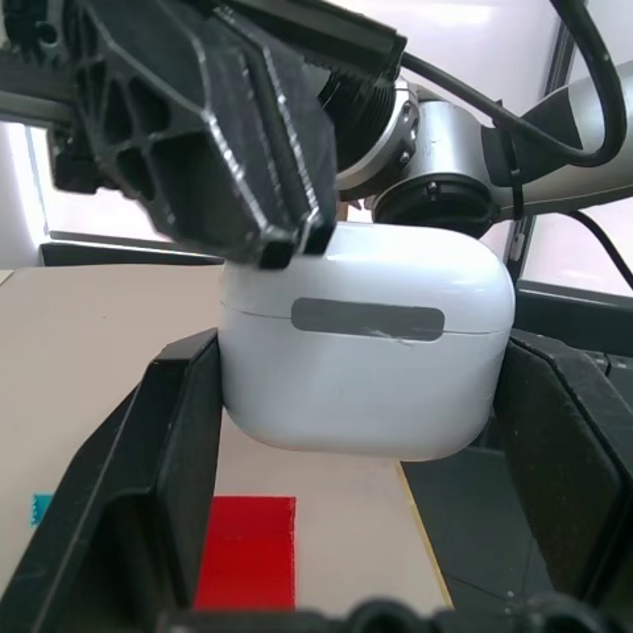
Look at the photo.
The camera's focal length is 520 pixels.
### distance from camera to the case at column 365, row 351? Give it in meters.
0.085 meters

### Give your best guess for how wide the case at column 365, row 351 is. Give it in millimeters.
48 millimeters

